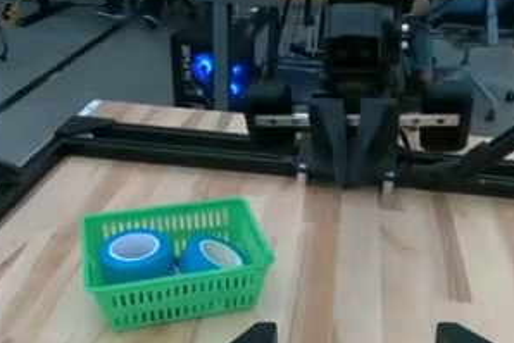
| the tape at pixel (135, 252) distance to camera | 19.0 in |
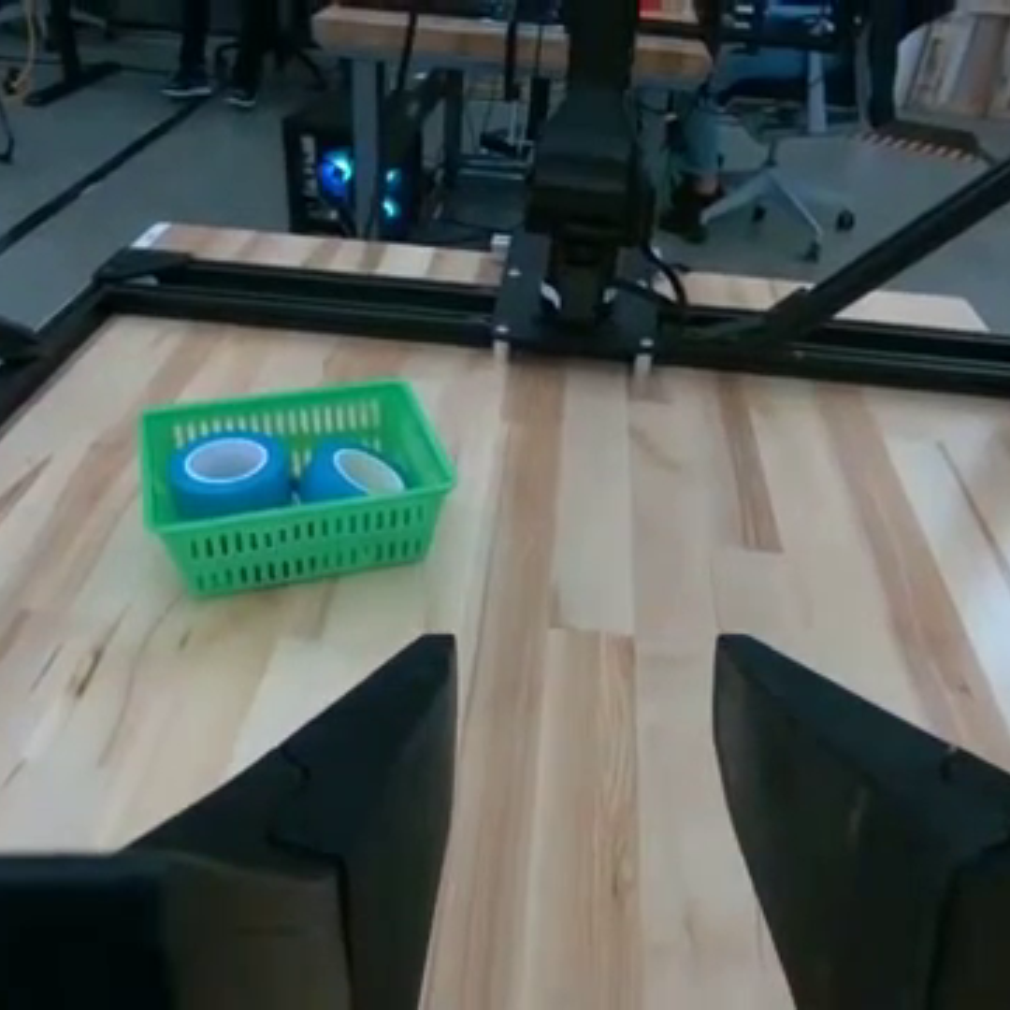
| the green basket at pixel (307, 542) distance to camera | 18.0 in |
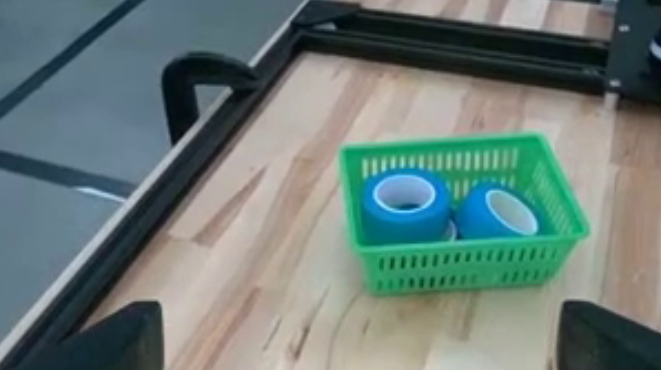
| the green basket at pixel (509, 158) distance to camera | 21.2 in |
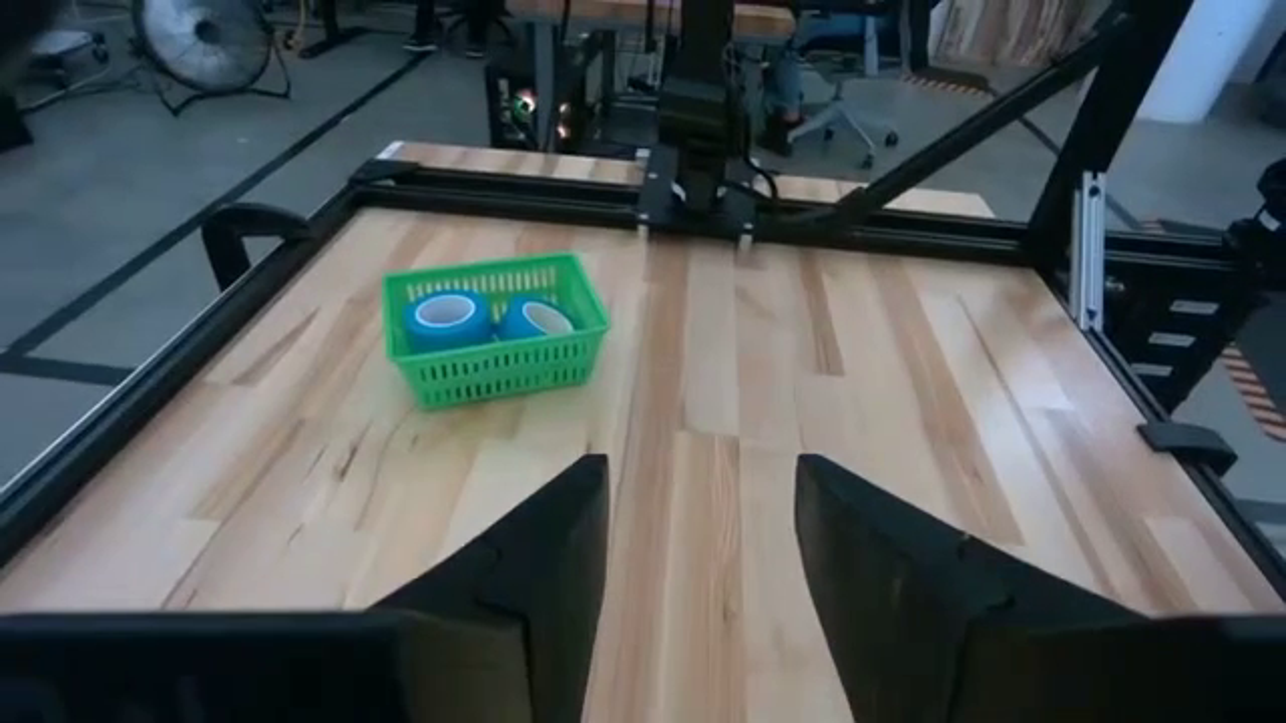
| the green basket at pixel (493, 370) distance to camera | 17.9 in |
